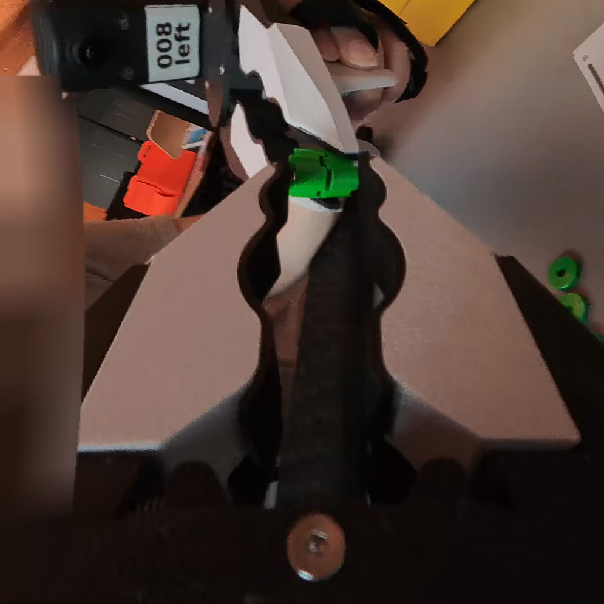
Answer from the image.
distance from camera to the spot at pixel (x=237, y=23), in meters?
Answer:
Roughly 0.204 m
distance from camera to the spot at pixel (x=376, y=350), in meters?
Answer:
Roughly 0.080 m
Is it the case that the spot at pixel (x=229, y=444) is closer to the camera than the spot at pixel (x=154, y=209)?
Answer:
Yes
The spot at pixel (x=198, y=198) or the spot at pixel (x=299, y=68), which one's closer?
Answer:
The spot at pixel (x=299, y=68)
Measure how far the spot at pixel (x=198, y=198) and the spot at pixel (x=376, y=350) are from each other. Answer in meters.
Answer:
Roughly 2.866 m
